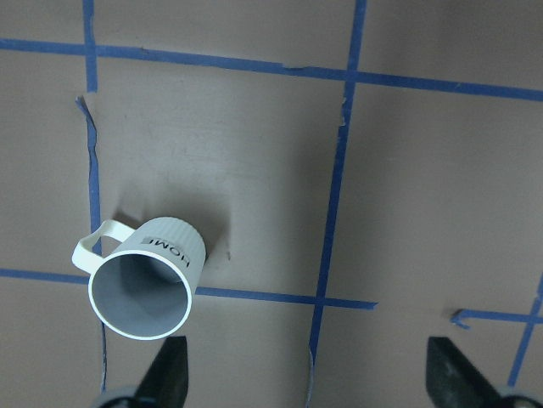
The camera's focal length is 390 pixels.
Question: Would you say the cup is less than 300 mm from the gripper's fingertips? Return JSON.
Answer: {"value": true}

